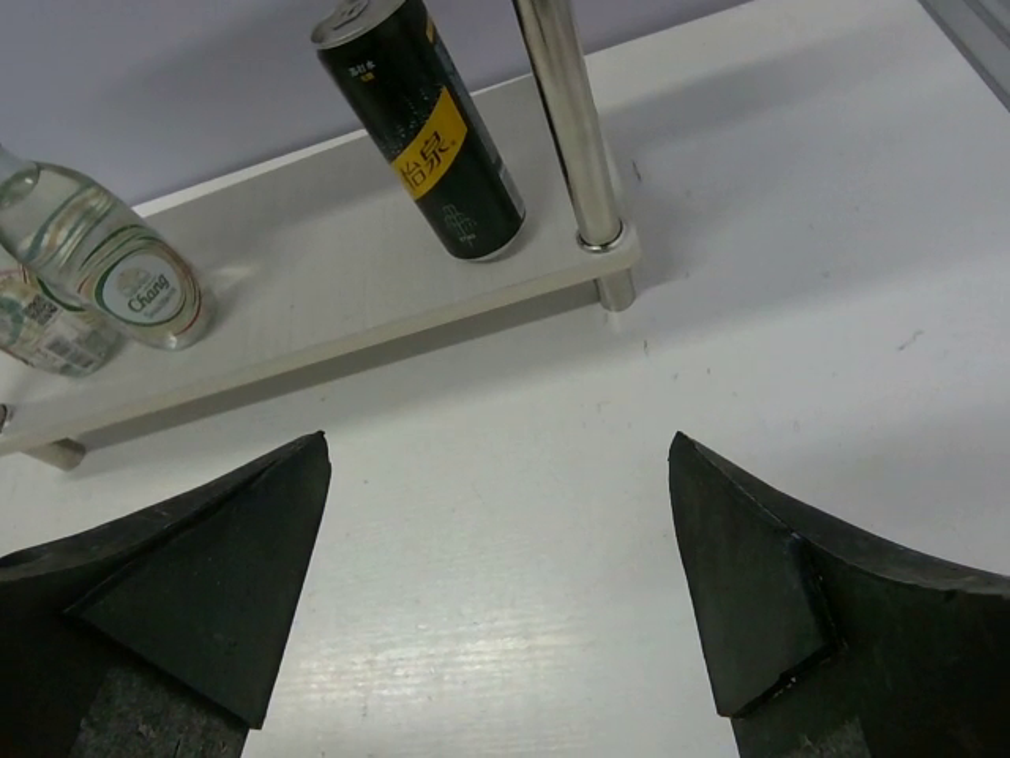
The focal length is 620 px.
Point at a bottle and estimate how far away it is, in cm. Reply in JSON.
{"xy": [74, 236], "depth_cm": 34.5}
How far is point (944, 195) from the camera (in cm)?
39.3
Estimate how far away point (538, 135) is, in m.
0.433
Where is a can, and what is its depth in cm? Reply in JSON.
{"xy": [381, 48], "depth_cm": 27.9}
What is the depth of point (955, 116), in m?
0.420
